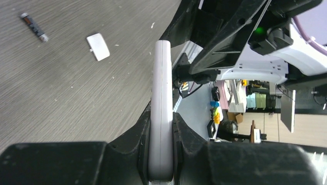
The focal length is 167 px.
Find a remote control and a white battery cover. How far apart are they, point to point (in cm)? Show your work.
Remote control: at (161, 77), depth ≈ 13.9 cm
White battery cover: at (98, 46), depth ≈ 33.6 cm
Offset across the image ≈ 15.5 cm
Depth offset = 33.6 − 13.9 = 19.7 cm
Straight-line distance = √(offset across the image² + depth offset²) = √(15.5² + 19.7²) = 25.1 cm
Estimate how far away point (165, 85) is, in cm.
13.4
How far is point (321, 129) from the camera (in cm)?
350.6
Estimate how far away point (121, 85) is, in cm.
38.9
